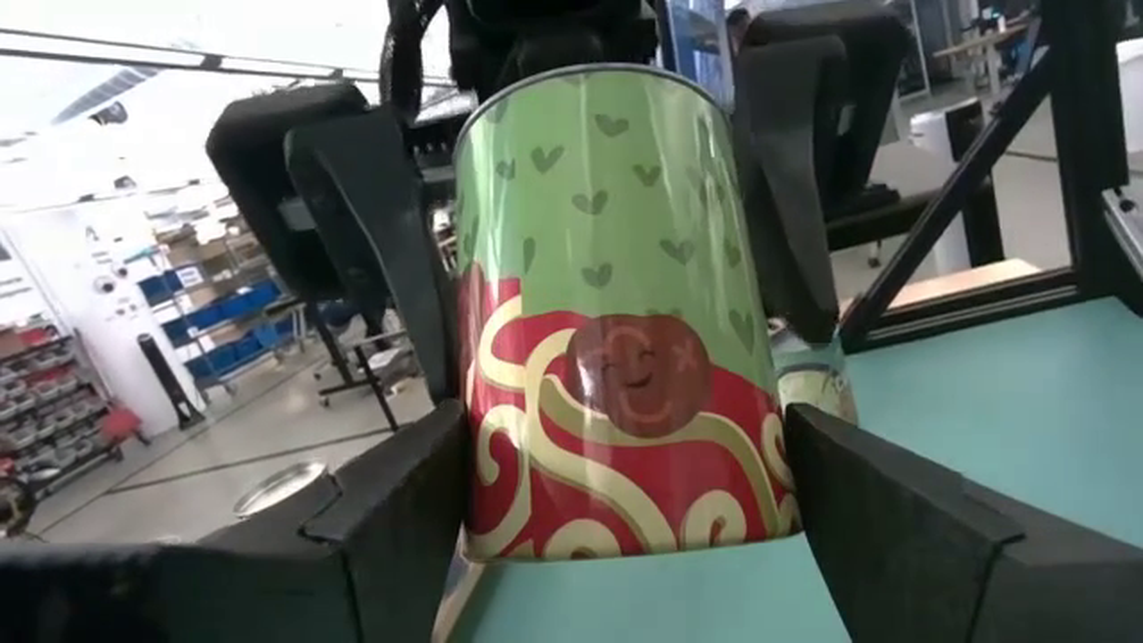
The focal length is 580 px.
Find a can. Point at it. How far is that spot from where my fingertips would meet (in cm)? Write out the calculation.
Where the fingertips would meet: at (630, 428), depth ≈ 11.0 cm
Can: at (617, 367), depth ≈ 8.9 cm
Forward = object depth - fingertip depth = 8.9 - 11.0 = -2.1 cm
Right of the fingertips ≈ -0.4 cm
Down from the fingertips ≈ -1.3 cm
Distance = √(forward² + right² + down²) = √((-2.1)² + (-0.4)² + (-1.3)²) = 2.5 cm
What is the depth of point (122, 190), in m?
4.617
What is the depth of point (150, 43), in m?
2.965
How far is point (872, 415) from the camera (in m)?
0.480
